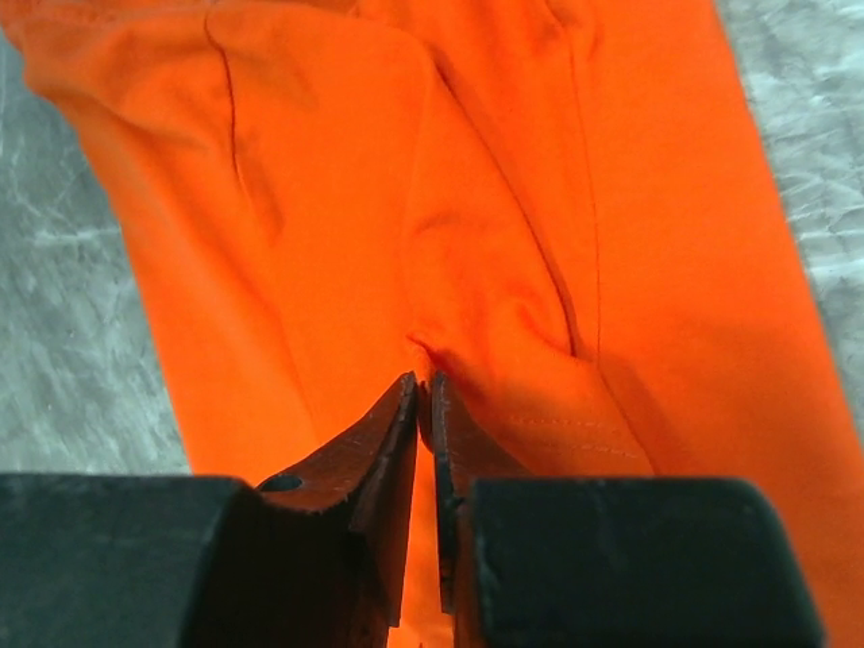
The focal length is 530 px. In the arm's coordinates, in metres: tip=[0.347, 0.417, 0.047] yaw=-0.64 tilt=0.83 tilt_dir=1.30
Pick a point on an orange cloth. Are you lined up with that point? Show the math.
Orange cloth: at (515, 196)
Spot straight below the gripper: (454, 370)
Offset right in the picture: about 0.021 m
Offset up in the picture: about 0.054 m
Picture right, in the arm's axes = (cos(yaw), sin(yaw)) = (cos(-0.64), sin(-0.64)) = (0.802, -0.597)
Picture up, in the arm's axes = (-sin(yaw), cos(yaw)) = (0.597, 0.802)
Move = offset right * picture right + offset up * picture up = 0.021 * (0.802, -0.597) + 0.054 * (0.597, 0.802) = (0.049, 0.031) m
New position = tip + move = (0.347, 0.417) + (0.049, 0.031) = (0.396, 0.448) m
Distance to move = sqrt(0.049^2 + 0.031^2) = 0.058 m
Lined up (within 0.02 m)? 0.058 >= 0.02, so no
